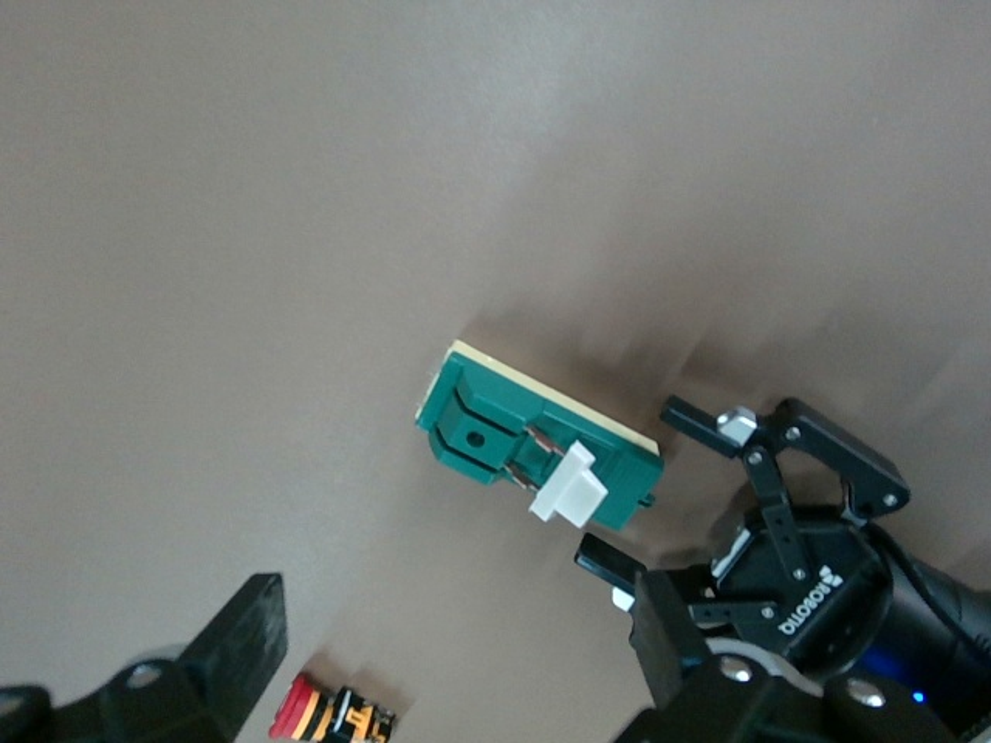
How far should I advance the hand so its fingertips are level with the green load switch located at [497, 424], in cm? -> Around 11.1 cm forward.
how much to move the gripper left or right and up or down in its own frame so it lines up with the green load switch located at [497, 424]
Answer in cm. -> Go 1.1 cm right and 2.4 cm up.
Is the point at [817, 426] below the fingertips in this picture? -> No.
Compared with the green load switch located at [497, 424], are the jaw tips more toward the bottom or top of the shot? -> The jaw tips are closer to the bottom edge than the green load switch located at [497, 424].
